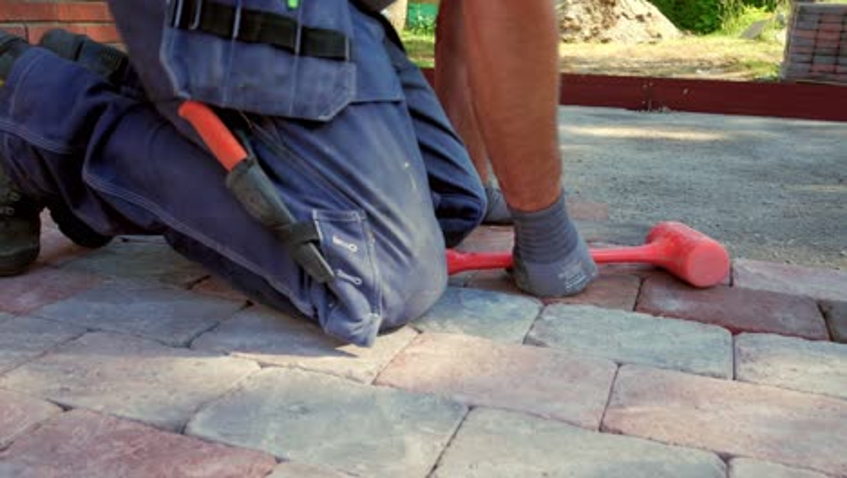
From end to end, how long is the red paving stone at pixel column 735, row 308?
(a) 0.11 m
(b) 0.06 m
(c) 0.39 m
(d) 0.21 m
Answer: d
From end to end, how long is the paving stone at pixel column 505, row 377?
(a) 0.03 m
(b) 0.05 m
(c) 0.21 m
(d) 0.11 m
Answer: c
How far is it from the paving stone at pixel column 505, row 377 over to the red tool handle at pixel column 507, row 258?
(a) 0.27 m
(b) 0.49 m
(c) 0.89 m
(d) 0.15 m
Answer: a
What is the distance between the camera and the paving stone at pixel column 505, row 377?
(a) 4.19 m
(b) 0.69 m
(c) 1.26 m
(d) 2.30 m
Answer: c
